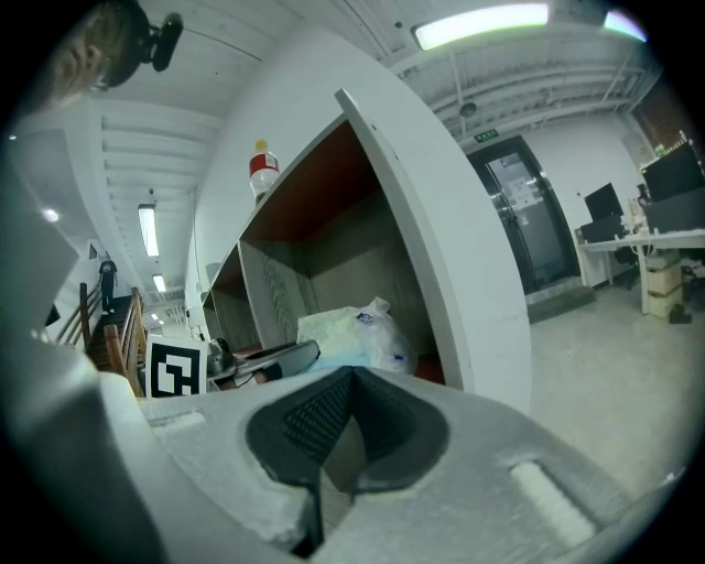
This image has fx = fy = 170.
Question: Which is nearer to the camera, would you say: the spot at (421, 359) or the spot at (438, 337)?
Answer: spot at (438, 337)

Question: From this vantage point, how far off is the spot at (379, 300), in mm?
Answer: 250

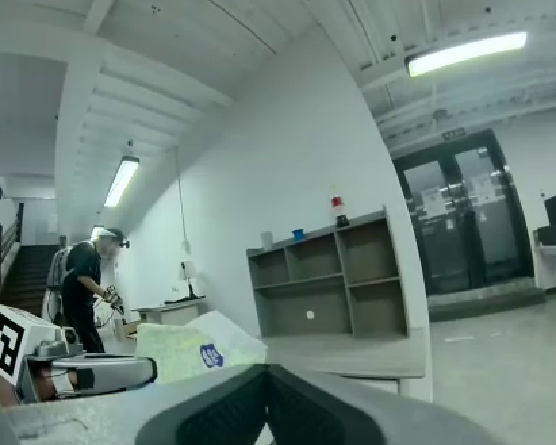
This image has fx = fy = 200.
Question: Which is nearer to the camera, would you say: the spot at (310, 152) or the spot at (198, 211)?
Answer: spot at (310, 152)

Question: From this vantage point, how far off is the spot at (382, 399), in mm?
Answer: 53

